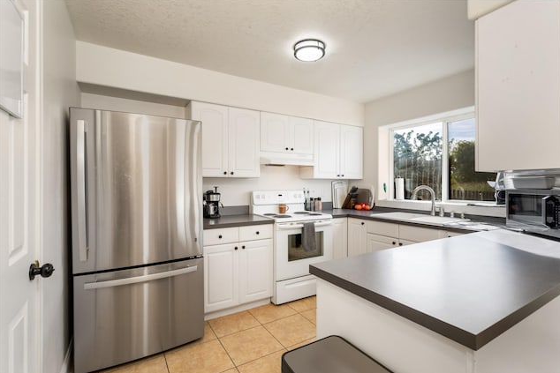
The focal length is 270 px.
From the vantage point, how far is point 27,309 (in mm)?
1113

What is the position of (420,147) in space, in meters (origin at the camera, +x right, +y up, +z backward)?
(1.84, 0.51, -3.54)

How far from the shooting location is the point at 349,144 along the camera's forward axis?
12.7 ft

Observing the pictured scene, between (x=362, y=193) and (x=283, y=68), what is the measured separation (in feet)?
6.90

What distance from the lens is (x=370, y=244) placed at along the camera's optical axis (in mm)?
3090

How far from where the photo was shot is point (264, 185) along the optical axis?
11.2ft

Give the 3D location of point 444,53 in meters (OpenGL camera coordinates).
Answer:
(1.47, 1.19, -2.40)

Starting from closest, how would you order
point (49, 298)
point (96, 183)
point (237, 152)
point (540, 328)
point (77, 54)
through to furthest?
point (540, 328) < point (49, 298) < point (96, 183) < point (77, 54) < point (237, 152)

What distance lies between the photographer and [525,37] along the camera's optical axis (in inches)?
38.3

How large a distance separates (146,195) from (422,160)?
3255 mm

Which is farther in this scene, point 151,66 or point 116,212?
point 151,66

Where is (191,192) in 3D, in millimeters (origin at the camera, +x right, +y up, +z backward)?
(-702, -49, -2131)

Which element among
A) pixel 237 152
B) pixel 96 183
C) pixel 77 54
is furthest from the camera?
pixel 237 152

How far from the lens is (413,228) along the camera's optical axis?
2630 mm

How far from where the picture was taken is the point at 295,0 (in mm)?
1729

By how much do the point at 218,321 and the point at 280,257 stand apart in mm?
829

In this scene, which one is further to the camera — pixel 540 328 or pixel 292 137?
pixel 292 137

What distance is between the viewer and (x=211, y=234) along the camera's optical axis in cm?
247

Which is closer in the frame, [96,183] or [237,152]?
[96,183]

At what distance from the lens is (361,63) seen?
104 inches

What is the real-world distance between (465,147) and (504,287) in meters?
2.69

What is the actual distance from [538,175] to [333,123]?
2375mm

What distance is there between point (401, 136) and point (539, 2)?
2.92m
